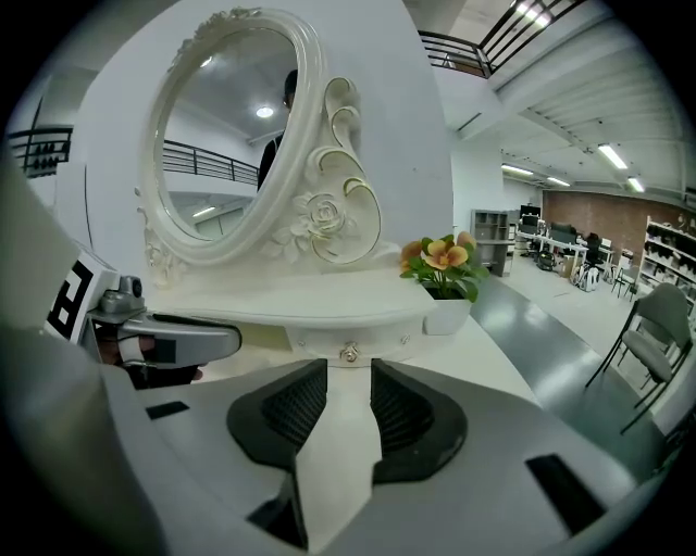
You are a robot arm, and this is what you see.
Tell me how far into the scene the flower pot @ 443,272 sits, measured from the camera. (Unit: millimeters) Tell me briefly.
That's 184 mm.
Distance from camera: which is greater, the drawer @ 375,343 or the spot at pixel 430,327? Tell me briefly.
The spot at pixel 430,327 is the more distant one.
How far is the spot at pixel 239,189 from me, looking through this camera? (Unit: millimeters) Tell me briefly.
That's 3558 mm.
Of the spot at pixel 406,234 and the spot at pixel 328,316, is the latter farther from the camera? (yes/no)
no
